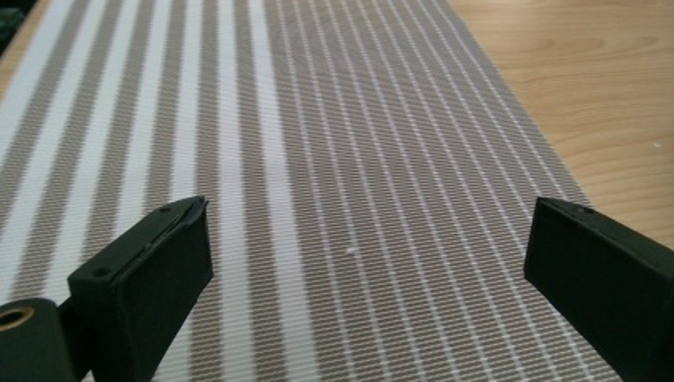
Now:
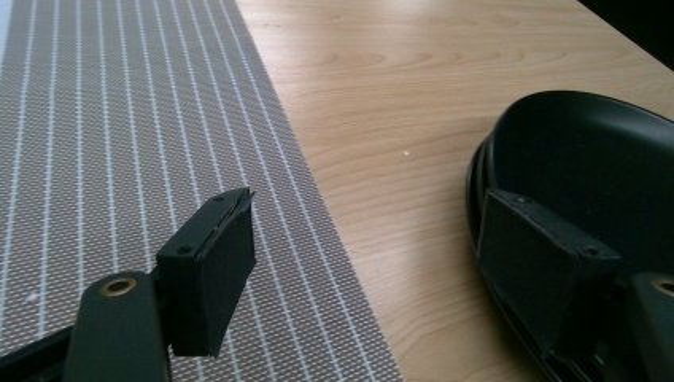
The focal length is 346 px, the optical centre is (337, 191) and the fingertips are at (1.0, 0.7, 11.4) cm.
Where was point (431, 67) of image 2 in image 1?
[660, 52]
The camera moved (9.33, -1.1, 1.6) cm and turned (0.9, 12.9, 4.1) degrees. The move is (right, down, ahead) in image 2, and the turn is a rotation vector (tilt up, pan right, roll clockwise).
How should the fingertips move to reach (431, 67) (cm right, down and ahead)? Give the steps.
Same point in image 1: (660, 52)
Lens distortion: small
Without the rotation = (660, 52) rotated by (-0.9, -12.9, -4.1) degrees = (528, 62)
Shift in x = 528 - 431 = 97 px
Pixels from centre = 528 - 337 = 191 px
Depth = (focal length * move right - pixels from centre * move ahead) / shift = (346 * 9.33 - 191 * 1.6) / 97 = (3228.18 - 305.6) / 97 = 2922.58 / 97 = 30.1 cm
Right of the camera = (x - centre x) * depth / focal length = (431 - 337) * 30.1 / 346 = 8.2 cm
Down from the camera = (y - centre y) * depth / focal length = (67 - 191) * 30.1 / 346 = -10.8 cm
Offset = (right, down, depth) - fingertips = (8.2, -10.8, 30.1) - (1.0, 0.7, 11.4) = (7.2, -11.5, 18.7) cm
Between the fingers? no
